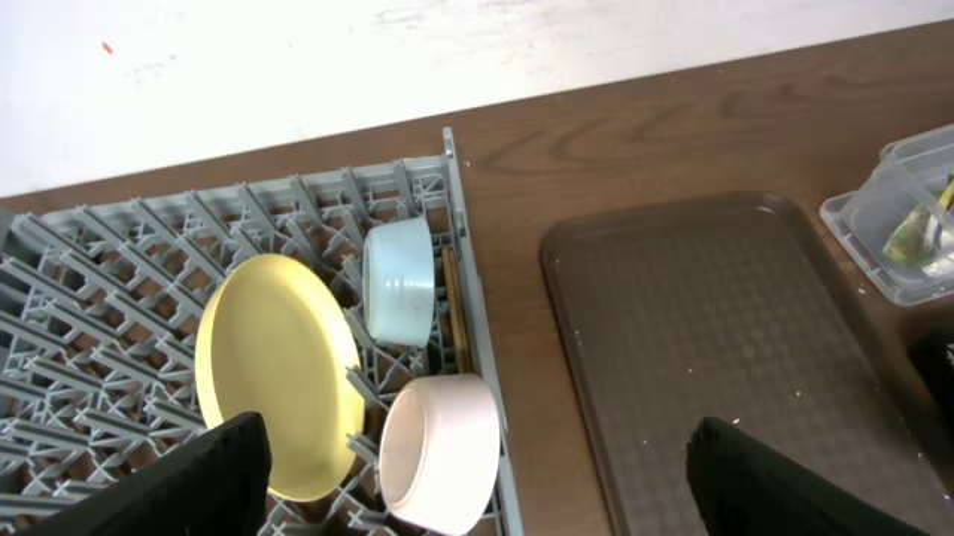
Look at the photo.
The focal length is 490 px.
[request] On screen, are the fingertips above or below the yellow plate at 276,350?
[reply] below
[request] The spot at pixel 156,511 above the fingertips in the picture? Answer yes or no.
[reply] no
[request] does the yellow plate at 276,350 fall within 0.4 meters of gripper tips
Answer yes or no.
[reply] yes
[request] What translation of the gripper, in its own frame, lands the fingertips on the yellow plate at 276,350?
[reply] left: 0.161 meters, then down: 0.154 meters, then forward: 0.243 meters
